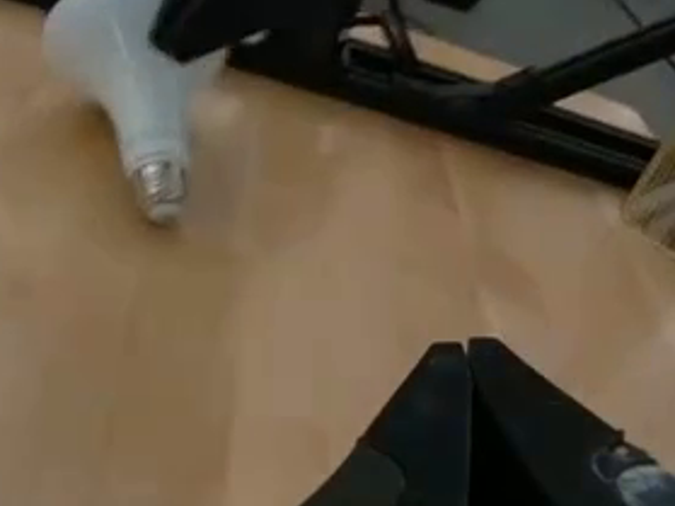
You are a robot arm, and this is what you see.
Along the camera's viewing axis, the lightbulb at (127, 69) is 15 inches out.
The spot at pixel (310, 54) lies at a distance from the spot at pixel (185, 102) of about 6 inches.
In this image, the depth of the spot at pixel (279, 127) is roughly 20 inches.
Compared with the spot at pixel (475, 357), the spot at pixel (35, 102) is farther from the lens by 13 inches.
